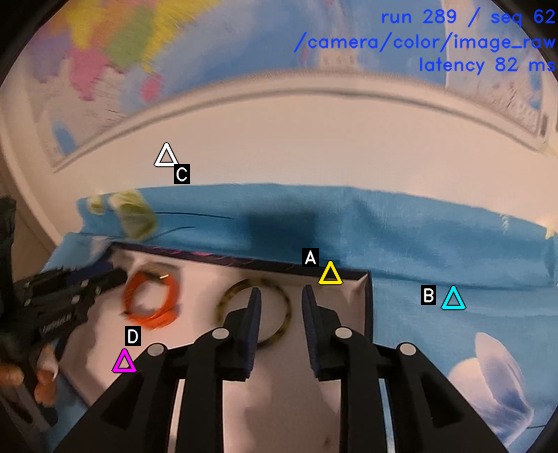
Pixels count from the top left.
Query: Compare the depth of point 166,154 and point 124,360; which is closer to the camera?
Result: point 124,360
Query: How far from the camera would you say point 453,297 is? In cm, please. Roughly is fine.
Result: 14
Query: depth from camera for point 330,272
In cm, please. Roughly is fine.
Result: 16
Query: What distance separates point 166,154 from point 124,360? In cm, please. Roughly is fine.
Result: 23
